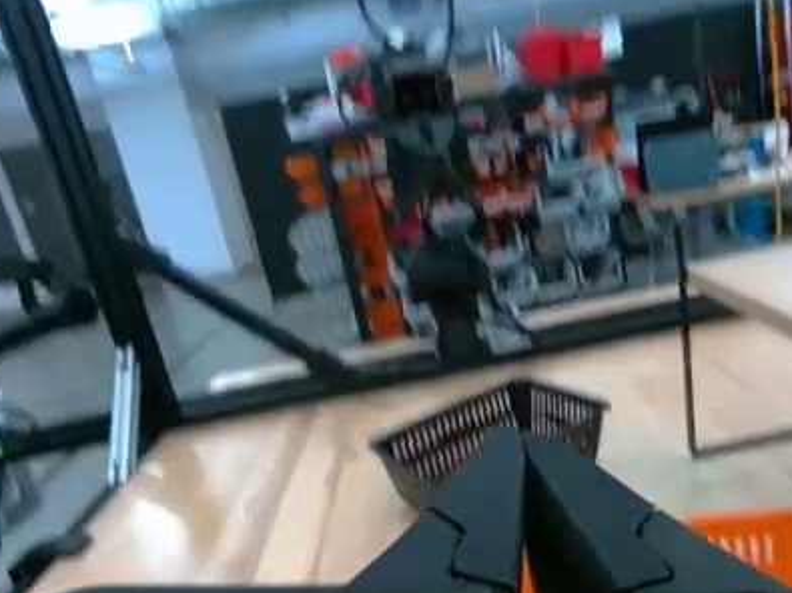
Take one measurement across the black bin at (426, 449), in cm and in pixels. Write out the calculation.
Physical size ≈ 17.3 cm
Edge pixels: (385, 467), (609, 405)
Size in the image = sqrt((609 - 385)^2 + (467 - 405)^2) = 232 px
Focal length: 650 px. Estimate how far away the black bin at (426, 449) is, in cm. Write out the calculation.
Depth = focal length * physical size / size in the image = 650 * 17.3 / 232 = 48.5 cm
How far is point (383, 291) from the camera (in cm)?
269.6
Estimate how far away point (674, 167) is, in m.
2.240
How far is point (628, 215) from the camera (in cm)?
245.1
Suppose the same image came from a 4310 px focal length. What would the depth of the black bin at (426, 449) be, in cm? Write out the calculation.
Depth = focal length * physical size / size in the image = 4310 * 17.3 / 232 = 321.4 cm
